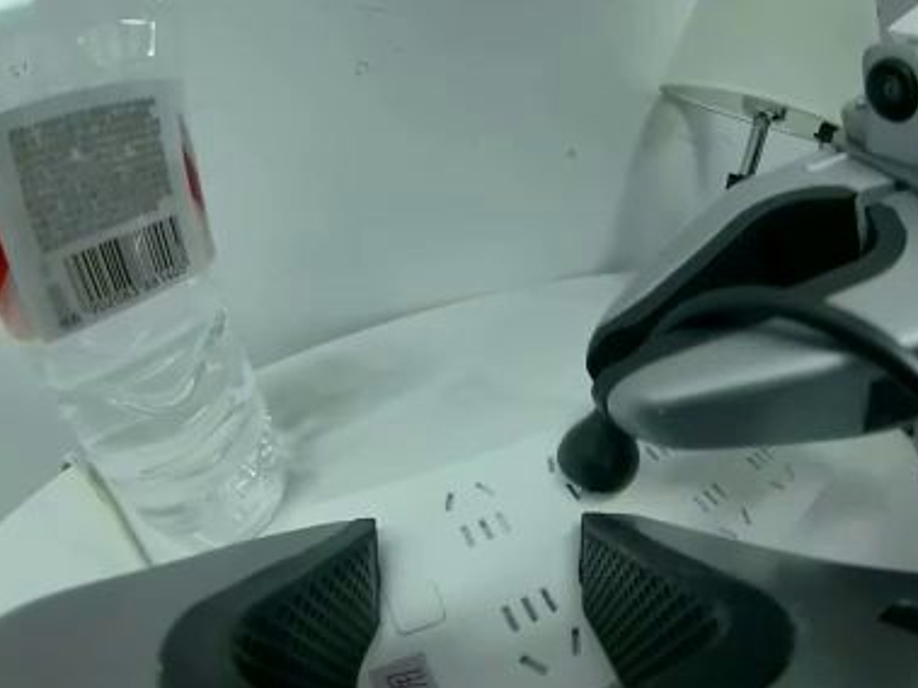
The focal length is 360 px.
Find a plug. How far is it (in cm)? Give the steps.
Pixel: (599, 451)
Opposite edges: (569, 430), (624, 485)
Span in pixels = √((624 − 569)² + (485 − 430)²) = 78 px
True span ≈ 2.5 cm
Depth = focal length × true span ÷ span in pixels = 360 × 2.5 ÷ 78 = 11.5 cm
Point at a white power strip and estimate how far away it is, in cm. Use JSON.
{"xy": [507, 575], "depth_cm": 9.5}
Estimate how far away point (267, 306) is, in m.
0.211
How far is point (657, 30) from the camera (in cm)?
26.9
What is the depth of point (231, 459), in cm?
10.6
